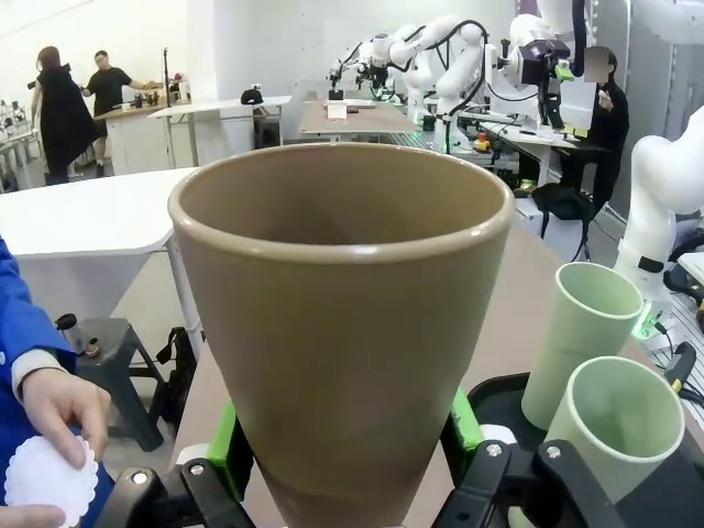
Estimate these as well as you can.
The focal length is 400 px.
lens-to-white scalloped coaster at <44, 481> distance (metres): 0.202
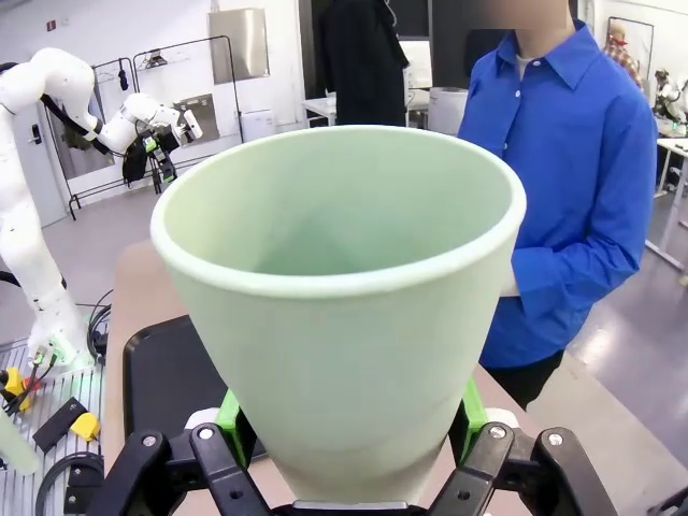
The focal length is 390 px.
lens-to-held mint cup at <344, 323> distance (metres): 0.057
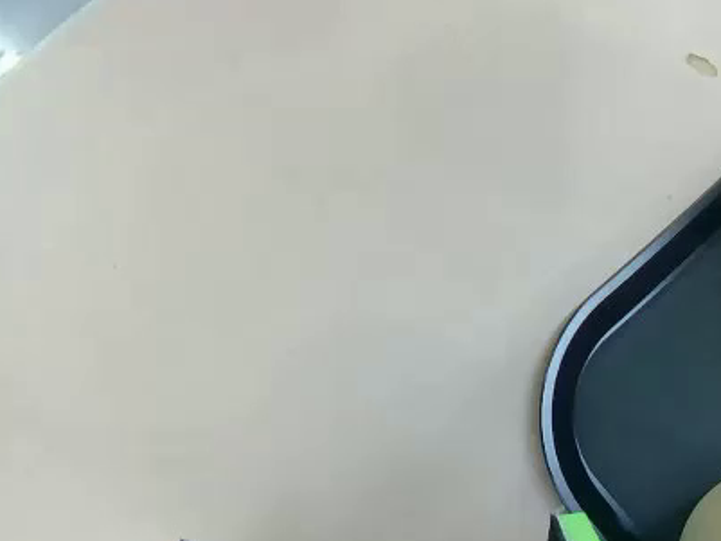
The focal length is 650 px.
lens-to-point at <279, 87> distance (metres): 0.286
